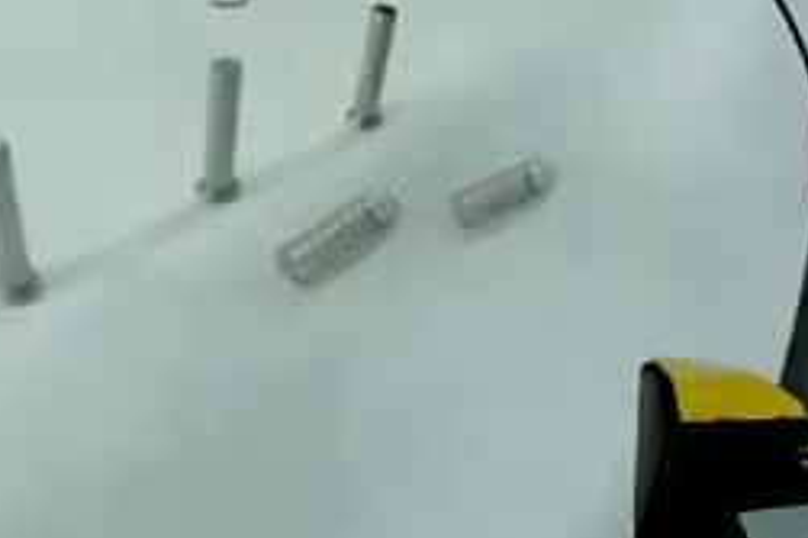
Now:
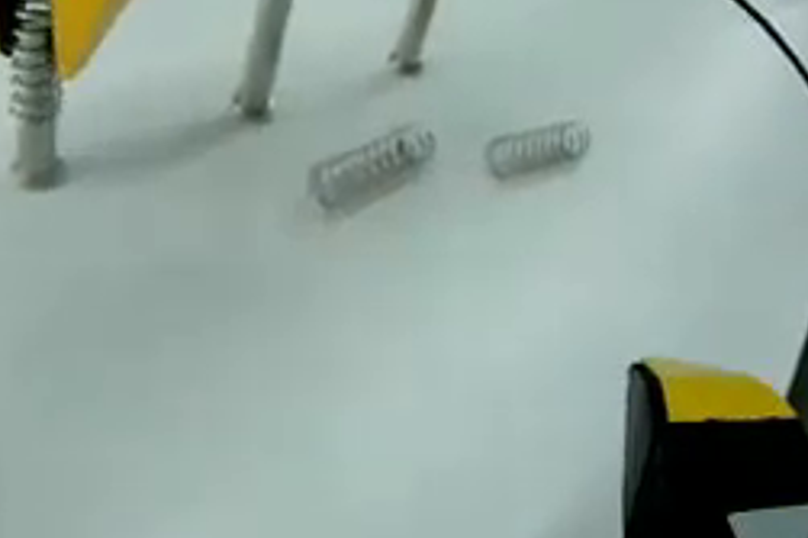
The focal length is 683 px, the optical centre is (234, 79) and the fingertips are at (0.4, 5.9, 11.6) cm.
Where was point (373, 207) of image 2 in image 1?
[342, 276]
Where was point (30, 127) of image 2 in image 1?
[2, 241]
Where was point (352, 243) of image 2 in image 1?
[324, 314]
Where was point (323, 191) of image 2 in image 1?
[293, 269]
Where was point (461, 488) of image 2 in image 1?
out of view
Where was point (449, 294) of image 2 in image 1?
[424, 358]
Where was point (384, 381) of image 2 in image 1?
[368, 454]
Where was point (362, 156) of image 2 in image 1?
[327, 231]
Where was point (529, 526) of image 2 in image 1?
out of view
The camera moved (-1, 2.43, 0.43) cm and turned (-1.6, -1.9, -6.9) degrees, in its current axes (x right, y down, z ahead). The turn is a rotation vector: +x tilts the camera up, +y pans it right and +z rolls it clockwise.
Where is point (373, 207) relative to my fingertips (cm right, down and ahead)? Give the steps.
Same point in image 1: (342, 276)
Lens distortion: too large to triangulate
Estimated depth ≈ 22.7 cm
Right of the camera ≈ 4.7 cm
Down from the camera ≈ 4.4 cm
From the fingertips = (right, down, depth) - fingertips = (4.7, 4.4, 22.7) - (0.4, 5.9, 11.6) = (4.3, -1.5, 11.1) cm
If I closed now, would that point be between the fingertips? no
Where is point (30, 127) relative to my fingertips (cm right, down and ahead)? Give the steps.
Same point in image 1: (2, 241)
Lens distortion: too large to triangulate
Estimated depth ≈ 19.8 cm
Right of the camera ≈ -6.1 cm
Down from the camera ≈ 1.4 cm
From the fingertips = (right, down, depth) - fingertips = (-6.1, 1.4, 19.8) - (0.4, 5.9, 11.6) = (-6.5, -4.5, 8.2) cm
If I closed now, would that point be between the fingertips? no
